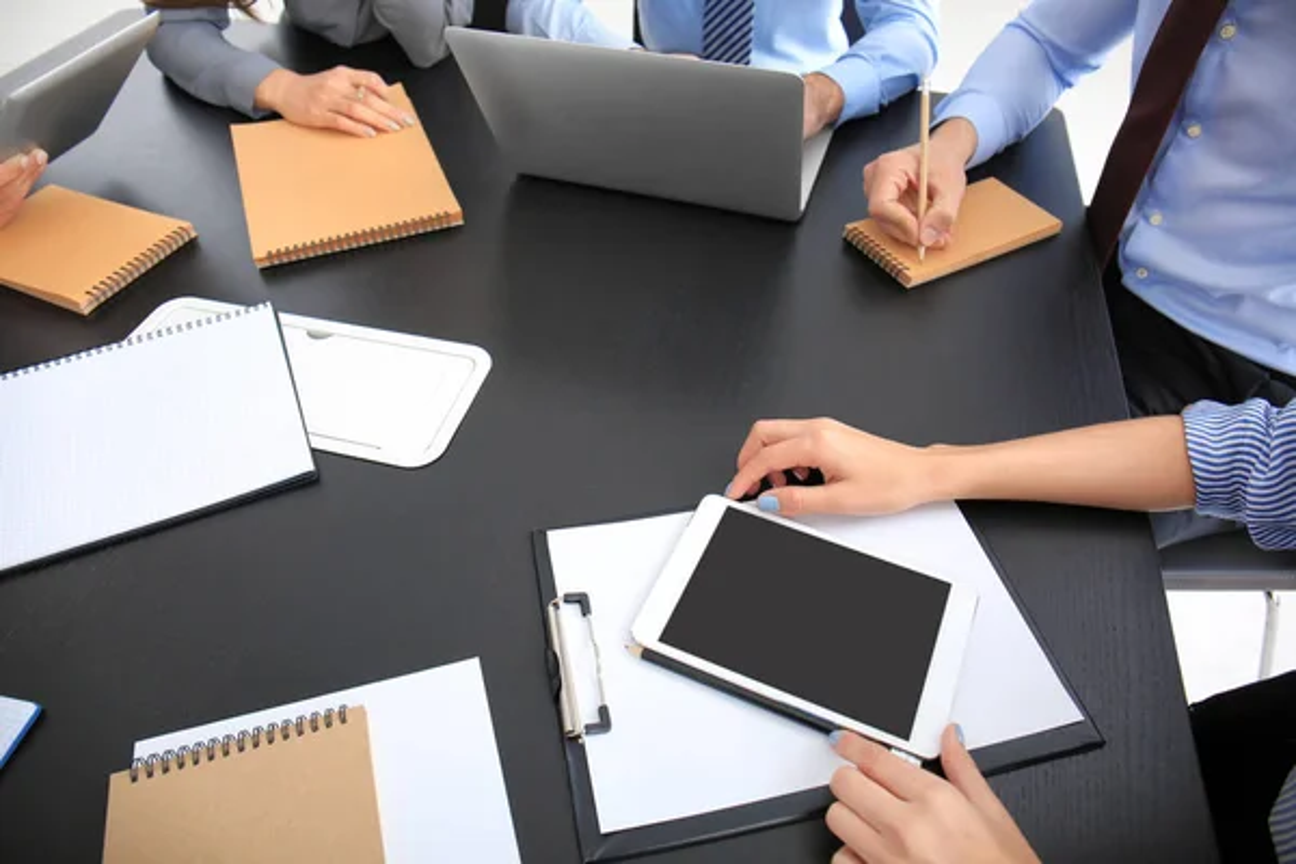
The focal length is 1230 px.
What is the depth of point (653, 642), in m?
0.81
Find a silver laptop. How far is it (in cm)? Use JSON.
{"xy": [646, 119], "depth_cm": 110.5}
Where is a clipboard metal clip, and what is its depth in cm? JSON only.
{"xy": [569, 672], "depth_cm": 80.2}
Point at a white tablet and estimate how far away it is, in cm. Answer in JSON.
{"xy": [808, 627], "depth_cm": 82.6}
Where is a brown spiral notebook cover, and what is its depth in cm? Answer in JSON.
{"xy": [338, 189], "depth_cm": 117.8}
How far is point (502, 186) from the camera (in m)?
1.21
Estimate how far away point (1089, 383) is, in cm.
98.6
